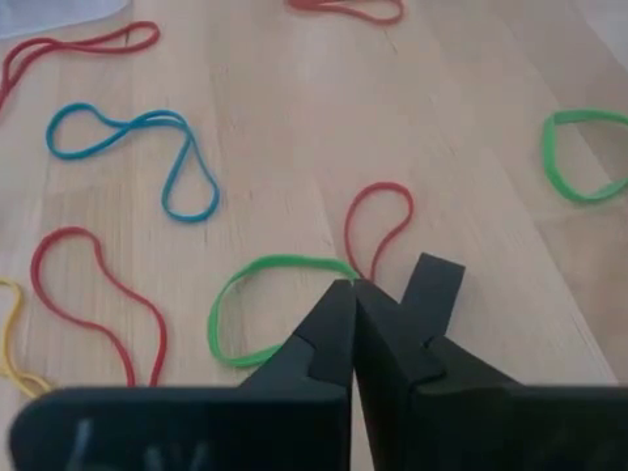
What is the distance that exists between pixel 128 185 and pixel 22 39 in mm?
159

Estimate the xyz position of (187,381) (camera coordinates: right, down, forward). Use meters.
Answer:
(-0.051, 0.059, 0.170)

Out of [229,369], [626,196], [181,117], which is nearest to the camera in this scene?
[229,369]

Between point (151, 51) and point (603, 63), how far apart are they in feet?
0.90

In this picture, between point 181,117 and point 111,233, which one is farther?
point 181,117

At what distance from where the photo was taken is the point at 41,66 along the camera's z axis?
0.882 feet

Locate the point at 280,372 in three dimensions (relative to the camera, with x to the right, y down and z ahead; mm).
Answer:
(-5, 20, 61)

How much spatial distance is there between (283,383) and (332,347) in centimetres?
1.4

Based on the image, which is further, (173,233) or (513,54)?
(513,54)

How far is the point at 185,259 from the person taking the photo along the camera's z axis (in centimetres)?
19.7

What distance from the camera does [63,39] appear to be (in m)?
0.28

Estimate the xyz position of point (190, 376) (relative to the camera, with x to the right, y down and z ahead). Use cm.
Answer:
(-5.0, 5.7, 17.1)

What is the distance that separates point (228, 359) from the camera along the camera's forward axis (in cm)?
17.2

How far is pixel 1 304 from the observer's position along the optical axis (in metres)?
0.19

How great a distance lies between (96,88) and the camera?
25.6 cm

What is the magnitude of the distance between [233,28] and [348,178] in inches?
5.65

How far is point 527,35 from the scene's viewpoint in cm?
26.1

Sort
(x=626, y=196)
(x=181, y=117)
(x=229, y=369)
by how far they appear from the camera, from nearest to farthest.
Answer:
(x=229, y=369) → (x=626, y=196) → (x=181, y=117)

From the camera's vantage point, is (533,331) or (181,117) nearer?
(533,331)

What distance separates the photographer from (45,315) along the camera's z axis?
186mm

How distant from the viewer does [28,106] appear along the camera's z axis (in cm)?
25.2

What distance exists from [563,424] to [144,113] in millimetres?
252

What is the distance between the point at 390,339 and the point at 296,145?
0.17m
